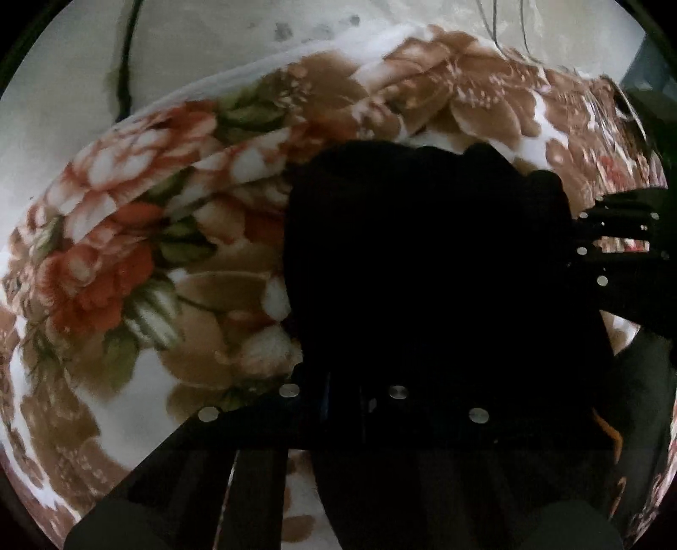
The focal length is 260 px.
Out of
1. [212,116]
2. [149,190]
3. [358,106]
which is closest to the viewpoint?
[149,190]

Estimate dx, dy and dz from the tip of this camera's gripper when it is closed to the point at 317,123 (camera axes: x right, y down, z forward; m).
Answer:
(-0.016, -0.137, 0.018)

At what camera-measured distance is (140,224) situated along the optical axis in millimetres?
116

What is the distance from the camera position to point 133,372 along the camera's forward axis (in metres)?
0.104

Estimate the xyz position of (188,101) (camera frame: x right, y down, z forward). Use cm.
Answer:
(-11.3, -13.0, 13.2)

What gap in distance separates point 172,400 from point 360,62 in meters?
0.275

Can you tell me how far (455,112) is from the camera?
17.5cm

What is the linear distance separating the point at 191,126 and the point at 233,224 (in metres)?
0.081

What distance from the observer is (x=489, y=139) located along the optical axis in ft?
0.580

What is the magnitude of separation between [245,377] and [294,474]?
65mm

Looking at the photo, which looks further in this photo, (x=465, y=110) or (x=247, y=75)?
(x=465, y=110)

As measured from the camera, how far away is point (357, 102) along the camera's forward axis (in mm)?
157

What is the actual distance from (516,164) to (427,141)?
8.9 centimetres

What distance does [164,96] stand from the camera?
12.7cm

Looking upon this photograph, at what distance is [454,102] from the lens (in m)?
0.174

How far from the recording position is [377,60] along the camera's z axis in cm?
16.3

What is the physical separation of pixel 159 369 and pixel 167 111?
0.173 meters

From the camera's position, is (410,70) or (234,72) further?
(410,70)

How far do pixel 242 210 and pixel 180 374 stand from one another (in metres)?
0.099

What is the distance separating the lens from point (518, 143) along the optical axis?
7.17 inches

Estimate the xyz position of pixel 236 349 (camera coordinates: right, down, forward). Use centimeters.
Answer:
(-5.4, 3.6, 12.1)

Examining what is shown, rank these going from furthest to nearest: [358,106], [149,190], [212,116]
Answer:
[358,106] → [212,116] → [149,190]

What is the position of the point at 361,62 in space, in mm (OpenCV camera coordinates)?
(16, -181, 161)

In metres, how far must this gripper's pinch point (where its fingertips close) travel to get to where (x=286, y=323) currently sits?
0.031

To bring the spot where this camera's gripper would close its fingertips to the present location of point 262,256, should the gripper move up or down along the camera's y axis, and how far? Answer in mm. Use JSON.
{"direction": "up", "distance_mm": 47}

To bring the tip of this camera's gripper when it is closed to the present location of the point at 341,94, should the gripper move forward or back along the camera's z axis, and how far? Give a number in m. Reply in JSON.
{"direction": "forward", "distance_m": 0.026}

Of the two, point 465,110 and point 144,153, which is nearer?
point 144,153
